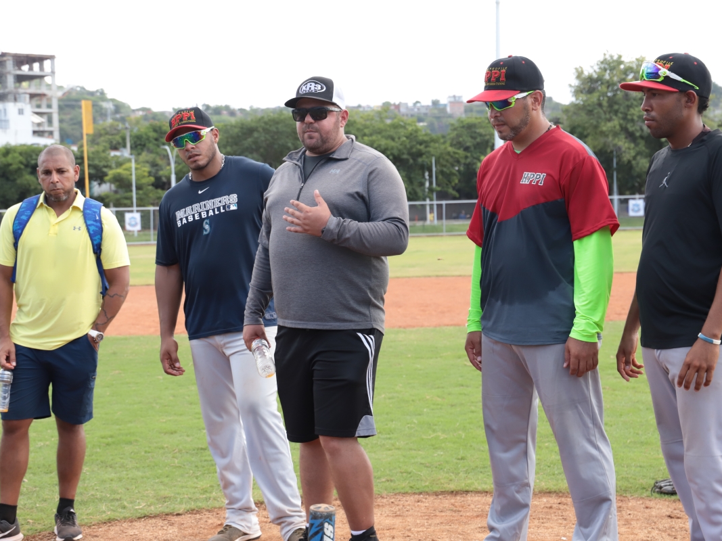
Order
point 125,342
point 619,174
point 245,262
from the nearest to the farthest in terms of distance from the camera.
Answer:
point 245,262, point 125,342, point 619,174

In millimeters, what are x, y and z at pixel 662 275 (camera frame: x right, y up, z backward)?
(1349, -23, -3537)

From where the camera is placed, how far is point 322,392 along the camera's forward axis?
3.91 meters

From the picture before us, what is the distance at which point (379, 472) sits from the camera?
595cm

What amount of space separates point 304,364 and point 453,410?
4073 mm

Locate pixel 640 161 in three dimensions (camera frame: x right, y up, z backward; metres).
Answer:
(21.31, 8.33, -60.34)

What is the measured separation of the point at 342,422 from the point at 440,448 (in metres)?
2.89

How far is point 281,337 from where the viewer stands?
4.12 metres

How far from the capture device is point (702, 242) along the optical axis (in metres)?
3.45

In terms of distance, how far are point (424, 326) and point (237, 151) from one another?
55453mm

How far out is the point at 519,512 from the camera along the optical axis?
3799 millimetres

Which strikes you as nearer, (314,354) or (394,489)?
(314,354)

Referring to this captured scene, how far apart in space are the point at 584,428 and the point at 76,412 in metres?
3.05

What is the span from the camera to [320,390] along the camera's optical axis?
3.92 metres

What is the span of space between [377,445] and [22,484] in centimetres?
278

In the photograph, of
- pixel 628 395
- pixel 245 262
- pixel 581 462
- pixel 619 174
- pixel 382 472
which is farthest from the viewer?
pixel 619 174

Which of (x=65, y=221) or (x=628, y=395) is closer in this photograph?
(x=65, y=221)

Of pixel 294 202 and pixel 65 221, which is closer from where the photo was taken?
pixel 294 202

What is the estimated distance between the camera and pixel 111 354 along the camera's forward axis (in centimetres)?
1151

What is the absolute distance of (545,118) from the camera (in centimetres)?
377

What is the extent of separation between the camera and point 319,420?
3.92 meters

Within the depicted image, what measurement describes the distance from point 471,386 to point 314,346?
5144 mm

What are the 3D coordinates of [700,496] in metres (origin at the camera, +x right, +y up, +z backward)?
(1.48, -0.99, -3.47)
